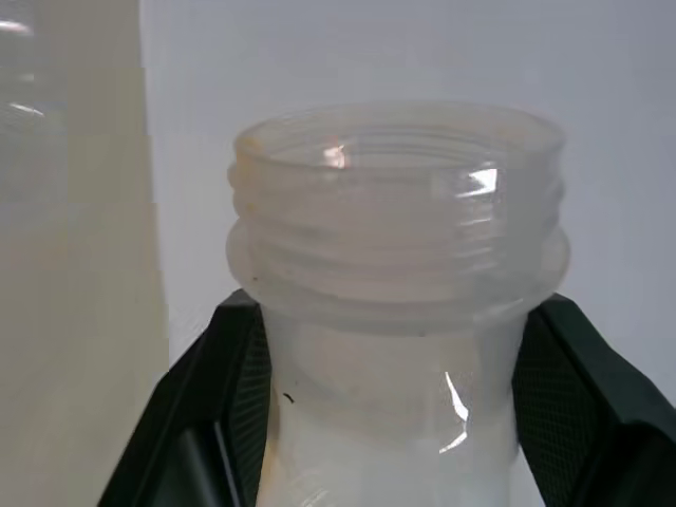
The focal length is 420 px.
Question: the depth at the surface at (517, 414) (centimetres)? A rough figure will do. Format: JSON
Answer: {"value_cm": 8}

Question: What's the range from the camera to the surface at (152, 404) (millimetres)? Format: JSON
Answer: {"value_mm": 63}

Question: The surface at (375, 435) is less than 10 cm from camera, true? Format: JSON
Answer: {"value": true}

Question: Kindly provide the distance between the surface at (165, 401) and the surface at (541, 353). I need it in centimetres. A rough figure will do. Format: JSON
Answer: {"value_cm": 6}

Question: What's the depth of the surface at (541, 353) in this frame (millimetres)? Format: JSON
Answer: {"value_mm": 71}

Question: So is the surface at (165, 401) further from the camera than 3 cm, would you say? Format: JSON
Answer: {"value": true}

